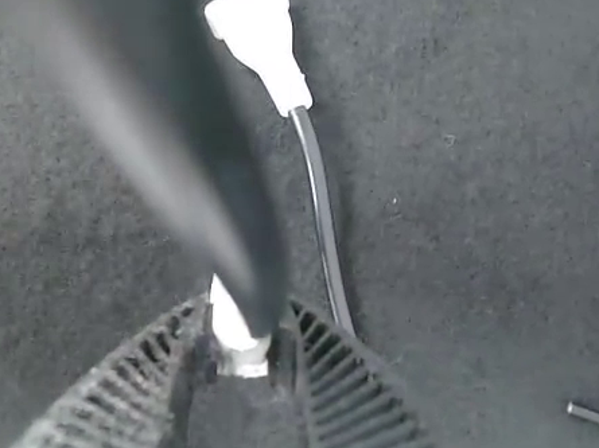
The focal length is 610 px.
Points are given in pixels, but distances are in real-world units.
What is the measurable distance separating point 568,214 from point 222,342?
0.360 ft

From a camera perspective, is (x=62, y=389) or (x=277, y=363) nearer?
(x=277, y=363)

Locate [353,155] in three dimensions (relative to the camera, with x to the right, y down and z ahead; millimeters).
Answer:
(15, -20, 177)

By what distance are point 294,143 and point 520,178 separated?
0.06m

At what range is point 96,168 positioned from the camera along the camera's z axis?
0.18 m

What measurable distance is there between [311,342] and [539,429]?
3.77 inches

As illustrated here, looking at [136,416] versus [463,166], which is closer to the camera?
[136,416]

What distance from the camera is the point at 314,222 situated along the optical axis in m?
0.18

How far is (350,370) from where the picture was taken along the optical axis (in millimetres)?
102

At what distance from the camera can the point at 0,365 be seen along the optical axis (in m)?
0.18

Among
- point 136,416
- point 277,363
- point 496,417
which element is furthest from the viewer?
point 496,417

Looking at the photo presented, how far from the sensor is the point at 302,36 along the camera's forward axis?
0.18m

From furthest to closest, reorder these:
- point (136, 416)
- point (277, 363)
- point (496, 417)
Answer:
point (496, 417) > point (277, 363) > point (136, 416)

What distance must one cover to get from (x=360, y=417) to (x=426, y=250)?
90mm

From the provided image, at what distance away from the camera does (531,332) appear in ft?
0.57

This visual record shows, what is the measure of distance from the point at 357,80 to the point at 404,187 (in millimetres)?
34

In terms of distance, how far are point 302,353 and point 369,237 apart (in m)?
0.07

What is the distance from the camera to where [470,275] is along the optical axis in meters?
0.17

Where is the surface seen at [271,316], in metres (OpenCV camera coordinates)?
(-0.005, 0.018, 0.116)

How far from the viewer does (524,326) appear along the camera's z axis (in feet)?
0.57

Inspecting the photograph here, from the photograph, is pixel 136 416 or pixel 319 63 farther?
pixel 319 63

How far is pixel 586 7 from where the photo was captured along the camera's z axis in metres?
0.18

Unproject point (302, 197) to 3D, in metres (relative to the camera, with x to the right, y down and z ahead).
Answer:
(0.001, -0.008, 0.177)
